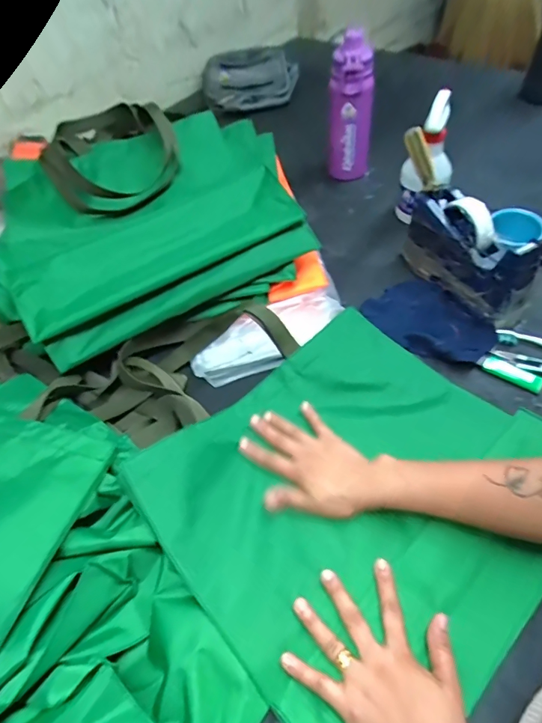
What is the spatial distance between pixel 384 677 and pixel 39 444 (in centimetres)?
39.3

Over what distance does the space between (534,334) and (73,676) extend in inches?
24.96

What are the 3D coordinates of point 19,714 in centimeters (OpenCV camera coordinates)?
(-20.1, 28.1, 34.1)

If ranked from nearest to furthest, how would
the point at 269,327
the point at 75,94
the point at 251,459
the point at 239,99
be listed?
1. the point at 251,459
2. the point at 269,327
3. the point at 75,94
4. the point at 239,99

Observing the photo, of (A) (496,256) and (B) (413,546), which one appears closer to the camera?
(B) (413,546)

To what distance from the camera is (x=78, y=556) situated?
1.309 ft

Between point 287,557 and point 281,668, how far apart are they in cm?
9.2

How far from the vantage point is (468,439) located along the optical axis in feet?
1.62

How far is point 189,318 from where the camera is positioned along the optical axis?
0.60 metres

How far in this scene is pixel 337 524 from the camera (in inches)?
17.63

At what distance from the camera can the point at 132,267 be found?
548 mm

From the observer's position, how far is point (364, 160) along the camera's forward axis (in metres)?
0.81

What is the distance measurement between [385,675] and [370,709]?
27 millimetres

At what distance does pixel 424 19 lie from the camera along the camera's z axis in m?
1.99

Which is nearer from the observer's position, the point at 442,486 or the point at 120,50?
the point at 442,486

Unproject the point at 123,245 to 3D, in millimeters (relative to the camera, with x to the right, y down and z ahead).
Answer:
(-186, -146, 540)

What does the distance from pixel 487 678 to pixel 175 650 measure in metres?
0.27

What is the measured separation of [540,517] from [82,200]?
71.5 cm

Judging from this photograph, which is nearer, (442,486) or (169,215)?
(442,486)

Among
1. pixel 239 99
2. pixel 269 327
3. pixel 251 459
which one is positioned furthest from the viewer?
pixel 239 99

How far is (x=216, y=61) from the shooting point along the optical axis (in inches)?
45.97

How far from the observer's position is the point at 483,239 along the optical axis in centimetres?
56.7

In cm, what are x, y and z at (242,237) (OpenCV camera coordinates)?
(-3.8, -16.3, 56.5)
